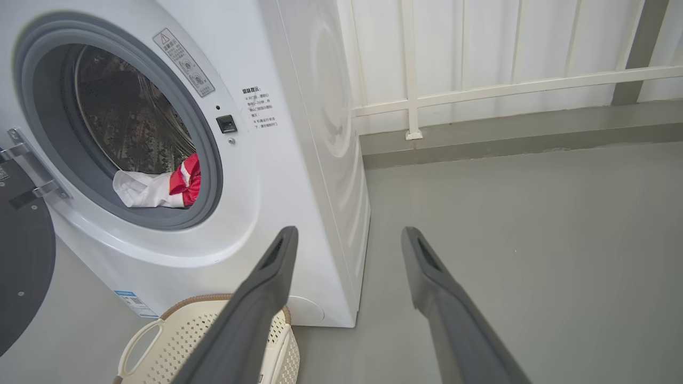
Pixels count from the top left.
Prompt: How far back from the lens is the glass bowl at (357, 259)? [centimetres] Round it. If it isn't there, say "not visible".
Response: not visible

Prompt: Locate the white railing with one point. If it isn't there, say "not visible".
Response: (481, 93)

